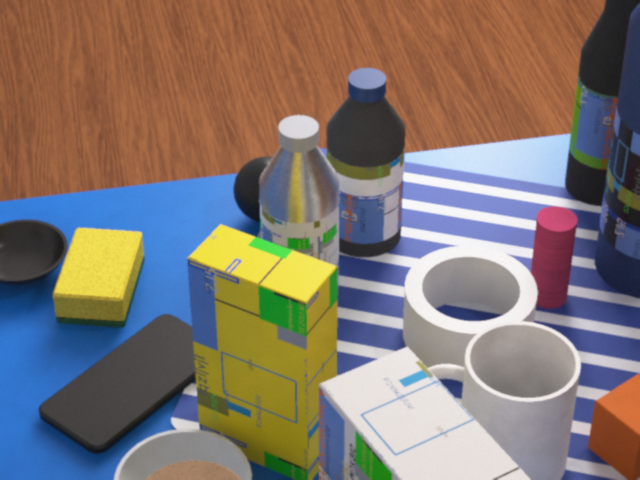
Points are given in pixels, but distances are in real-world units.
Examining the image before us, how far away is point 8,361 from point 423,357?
0.32 meters

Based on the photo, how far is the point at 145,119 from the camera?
2957 millimetres

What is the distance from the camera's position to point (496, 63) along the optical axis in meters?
3.10

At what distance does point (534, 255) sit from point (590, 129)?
0.14 m

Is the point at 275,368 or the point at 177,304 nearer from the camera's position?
the point at 275,368

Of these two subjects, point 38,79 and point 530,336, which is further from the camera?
point 38,79

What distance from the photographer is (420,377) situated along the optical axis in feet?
2.98

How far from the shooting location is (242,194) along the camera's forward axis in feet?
4.29

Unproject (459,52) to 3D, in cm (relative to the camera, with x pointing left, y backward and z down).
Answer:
(-28.1, -313.7, -37.8)

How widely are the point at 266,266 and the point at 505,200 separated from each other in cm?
39.5

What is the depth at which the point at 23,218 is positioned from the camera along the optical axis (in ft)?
4.41

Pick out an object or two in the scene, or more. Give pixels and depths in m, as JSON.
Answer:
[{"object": "mug", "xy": [521, 374], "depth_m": 1.125}]

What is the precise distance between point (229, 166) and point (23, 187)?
373mm

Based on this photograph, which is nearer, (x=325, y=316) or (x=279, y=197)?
(x=325, y=316)

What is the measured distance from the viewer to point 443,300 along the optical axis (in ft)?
4.11

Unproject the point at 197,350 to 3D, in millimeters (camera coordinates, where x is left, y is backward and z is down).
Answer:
(85, -1082, 77)

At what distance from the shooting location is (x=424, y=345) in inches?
46.81

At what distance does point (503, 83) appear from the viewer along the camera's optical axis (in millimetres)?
3051
